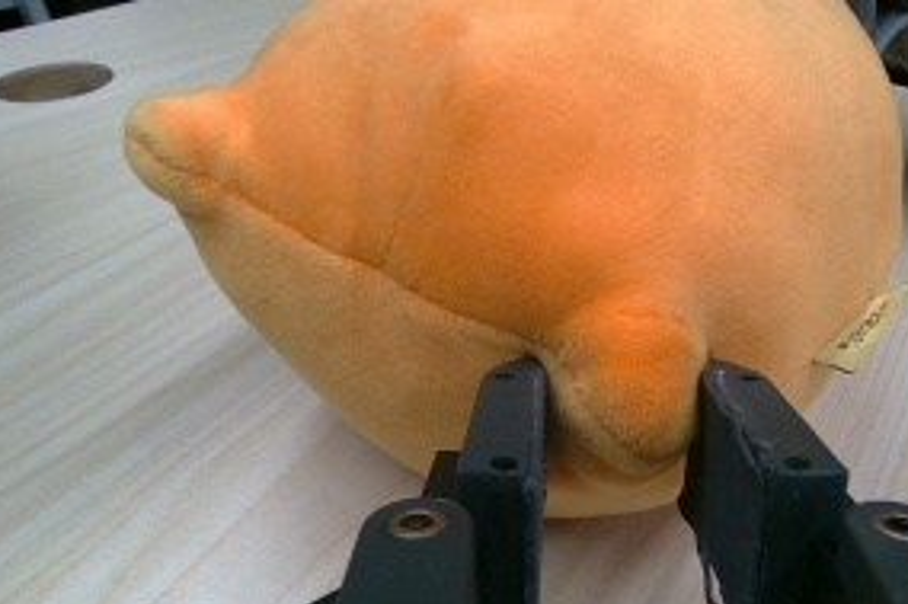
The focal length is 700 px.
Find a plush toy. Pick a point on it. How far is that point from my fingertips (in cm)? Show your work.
Where the fingertips would meet: at (618, 429), depth: about 11.4 cm
Plush toy: at (487, 183), depth: about 10.5 cm
Ahead = object depth - fingertip depth = 10.5 - 11.4 = -0.9 cm
Right of the fingertips: about -2.0 cm
Down from the fingertips: about -3.8 cm
Straight-line distance = sqrt(ahead^2 + right^2 + down^2) = sqrt((-0.9)^2 + (-2.0)^2 + (-3.8)^2) = 4.4 cm
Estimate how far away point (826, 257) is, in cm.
12.2
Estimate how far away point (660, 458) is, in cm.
9.3
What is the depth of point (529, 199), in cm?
10.5
